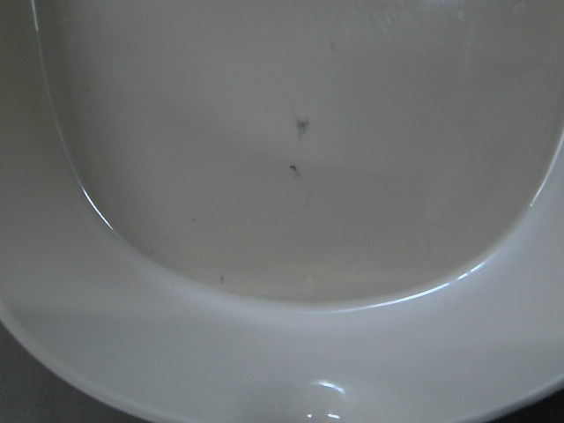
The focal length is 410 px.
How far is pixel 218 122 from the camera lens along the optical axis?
131 mm

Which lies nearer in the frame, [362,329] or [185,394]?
[185,394]

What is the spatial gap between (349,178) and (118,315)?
0.09 metres

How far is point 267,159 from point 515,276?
94 mm

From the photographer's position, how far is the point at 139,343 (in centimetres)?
12.5

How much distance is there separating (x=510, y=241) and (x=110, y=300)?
5.62 inches

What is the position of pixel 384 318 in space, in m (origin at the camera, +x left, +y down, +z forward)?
(-0.035, 0.036, 0.139)

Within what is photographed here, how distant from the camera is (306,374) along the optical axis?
0.399ft

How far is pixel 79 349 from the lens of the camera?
11.7cm

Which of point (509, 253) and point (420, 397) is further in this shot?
point (509, 253)

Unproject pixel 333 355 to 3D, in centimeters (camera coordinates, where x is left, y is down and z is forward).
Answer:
(-1.6, 4.4, 12.8)

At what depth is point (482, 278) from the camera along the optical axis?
0.14 metres

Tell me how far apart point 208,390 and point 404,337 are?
0.206ft

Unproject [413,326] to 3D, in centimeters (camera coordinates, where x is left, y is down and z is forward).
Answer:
(-4.3, 3.7, 13.5)

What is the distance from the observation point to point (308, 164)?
0.13 metres

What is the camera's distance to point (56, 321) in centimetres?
12.2

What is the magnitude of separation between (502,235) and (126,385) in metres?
0.14

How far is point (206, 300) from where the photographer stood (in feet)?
0.46

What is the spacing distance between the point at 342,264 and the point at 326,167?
0.117ft

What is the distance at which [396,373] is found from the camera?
0.392 ft
